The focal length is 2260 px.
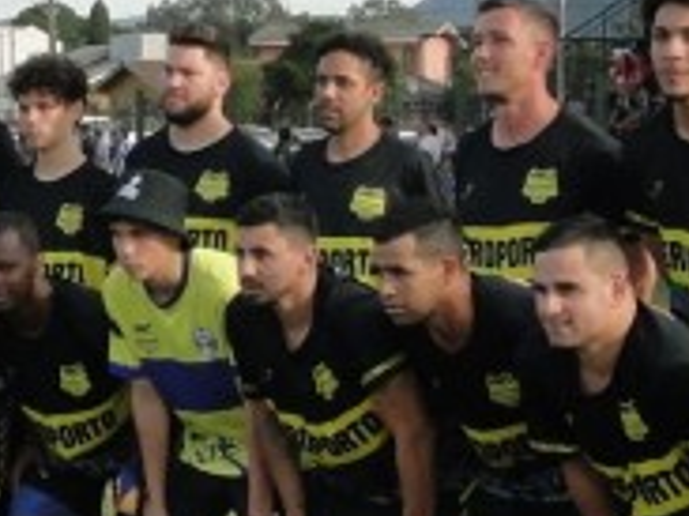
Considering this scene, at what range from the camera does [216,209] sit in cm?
716

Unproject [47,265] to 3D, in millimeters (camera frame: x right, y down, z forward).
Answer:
(-955, 25, 7282)

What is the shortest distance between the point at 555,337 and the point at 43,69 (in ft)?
9.26

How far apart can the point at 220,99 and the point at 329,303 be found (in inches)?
62.9

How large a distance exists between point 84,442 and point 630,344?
2.22m

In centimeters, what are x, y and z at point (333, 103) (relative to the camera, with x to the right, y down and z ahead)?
(-3, -45, 655)

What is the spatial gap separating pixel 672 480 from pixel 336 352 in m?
1.00

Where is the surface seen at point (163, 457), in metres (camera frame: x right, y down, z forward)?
(-0.52, 0.57, 6.49)

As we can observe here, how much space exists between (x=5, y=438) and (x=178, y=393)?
2.67 feet

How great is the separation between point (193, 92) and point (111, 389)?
0.99m

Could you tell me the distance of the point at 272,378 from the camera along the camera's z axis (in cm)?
595

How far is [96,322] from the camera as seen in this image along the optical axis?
6704 mm

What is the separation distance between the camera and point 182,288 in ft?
20.8

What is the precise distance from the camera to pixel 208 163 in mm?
7169

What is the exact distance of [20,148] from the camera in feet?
25.8

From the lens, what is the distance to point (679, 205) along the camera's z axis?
578 cm

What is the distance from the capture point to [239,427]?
6463mm

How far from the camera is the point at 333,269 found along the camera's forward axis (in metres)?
6.48
